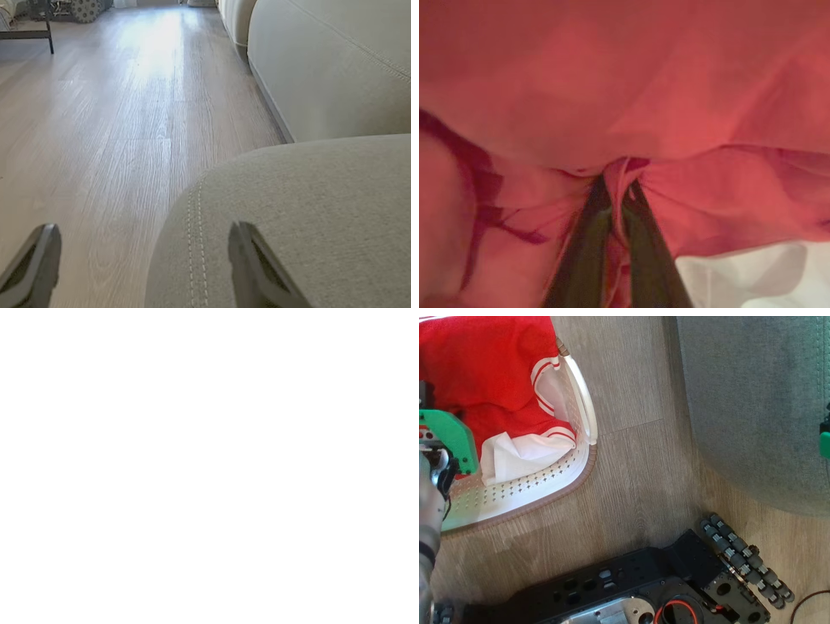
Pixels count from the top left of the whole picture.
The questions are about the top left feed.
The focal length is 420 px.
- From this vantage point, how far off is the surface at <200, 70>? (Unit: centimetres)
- 172.5 centimetres
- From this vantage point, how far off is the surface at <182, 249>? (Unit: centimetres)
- 26.5 centimetres
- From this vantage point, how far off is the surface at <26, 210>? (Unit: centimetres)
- 84.9 centimetres
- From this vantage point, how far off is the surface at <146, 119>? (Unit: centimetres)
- 128.4 centimetres
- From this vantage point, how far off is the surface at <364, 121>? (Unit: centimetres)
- 58.9 centimetres
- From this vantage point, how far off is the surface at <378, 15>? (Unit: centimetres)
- 77.0 centimetres
